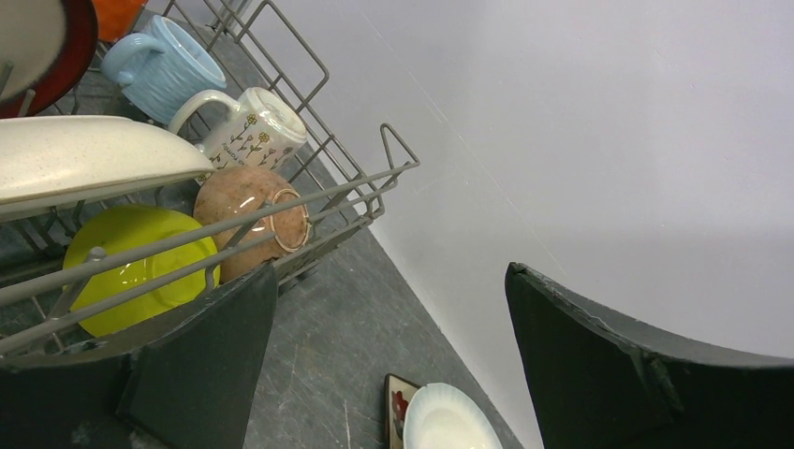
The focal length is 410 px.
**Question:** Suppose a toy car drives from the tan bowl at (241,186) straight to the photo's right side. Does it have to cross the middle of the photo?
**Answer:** yes

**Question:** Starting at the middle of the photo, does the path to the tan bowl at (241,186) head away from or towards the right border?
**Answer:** away from

